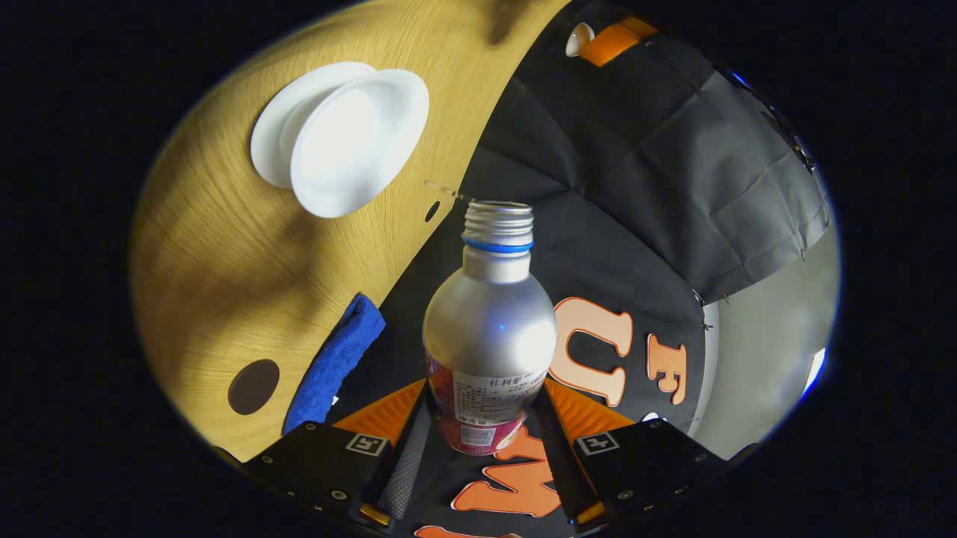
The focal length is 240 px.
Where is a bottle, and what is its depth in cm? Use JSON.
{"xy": [490, 331], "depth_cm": 8.2}
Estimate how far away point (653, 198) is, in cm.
59.8
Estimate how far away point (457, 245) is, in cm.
55.7
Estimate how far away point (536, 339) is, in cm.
8.7
